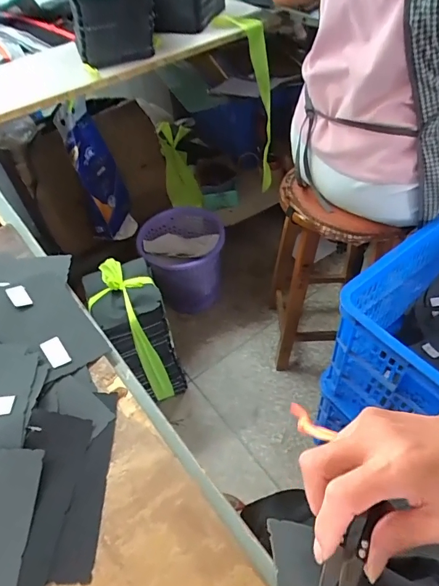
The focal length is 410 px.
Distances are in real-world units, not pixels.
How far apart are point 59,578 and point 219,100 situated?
1.58 metres

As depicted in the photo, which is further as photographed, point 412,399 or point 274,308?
point 274,308

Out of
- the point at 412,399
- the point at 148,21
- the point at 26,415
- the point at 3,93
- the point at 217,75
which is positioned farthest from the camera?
the point at 217,75

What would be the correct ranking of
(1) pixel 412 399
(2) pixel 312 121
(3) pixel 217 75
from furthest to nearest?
(3) pixel 217 75, (2) pixel 312 121, (1) pixel 412 399

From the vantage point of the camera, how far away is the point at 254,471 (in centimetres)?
111.5

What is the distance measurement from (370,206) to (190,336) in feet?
2.69

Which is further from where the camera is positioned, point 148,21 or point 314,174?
point 148,21

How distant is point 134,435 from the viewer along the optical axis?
399 millimetres

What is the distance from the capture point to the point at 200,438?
1.22 metres

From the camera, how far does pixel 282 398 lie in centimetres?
125.4

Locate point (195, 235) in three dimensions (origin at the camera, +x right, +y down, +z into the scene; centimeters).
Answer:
(-9.0, -21.5, 153.9)

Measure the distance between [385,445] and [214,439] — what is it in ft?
3.44

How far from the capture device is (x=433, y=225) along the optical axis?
0.75 meters

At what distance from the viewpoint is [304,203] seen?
0.90m

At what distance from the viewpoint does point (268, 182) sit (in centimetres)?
158.6

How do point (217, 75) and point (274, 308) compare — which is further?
point (217, 75)

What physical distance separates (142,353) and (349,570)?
89.3 cm

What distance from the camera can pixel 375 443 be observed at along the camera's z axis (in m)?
0.23

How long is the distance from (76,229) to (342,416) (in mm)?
1259

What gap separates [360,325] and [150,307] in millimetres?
514

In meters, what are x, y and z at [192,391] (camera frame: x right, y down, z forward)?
(-0.088, 0.316, 1.310)

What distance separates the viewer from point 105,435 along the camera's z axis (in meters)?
0.40

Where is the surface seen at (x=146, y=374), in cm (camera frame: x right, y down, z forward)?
(-20.8, 23.2, 115.7)
